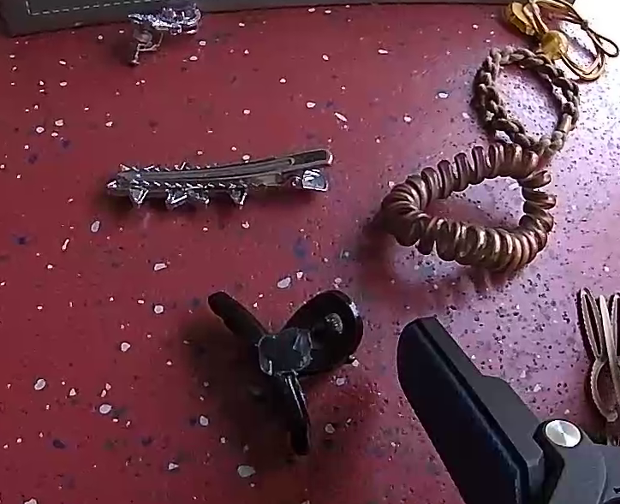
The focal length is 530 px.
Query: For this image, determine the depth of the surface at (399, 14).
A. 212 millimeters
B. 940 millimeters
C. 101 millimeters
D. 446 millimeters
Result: A
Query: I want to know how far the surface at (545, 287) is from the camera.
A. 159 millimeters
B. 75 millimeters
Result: A
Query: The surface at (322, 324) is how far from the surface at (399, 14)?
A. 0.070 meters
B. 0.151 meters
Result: B
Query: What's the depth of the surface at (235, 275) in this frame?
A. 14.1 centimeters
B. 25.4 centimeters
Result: A
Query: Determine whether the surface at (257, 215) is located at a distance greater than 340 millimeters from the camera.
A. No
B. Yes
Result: A
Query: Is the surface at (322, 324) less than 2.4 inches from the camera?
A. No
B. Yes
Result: A
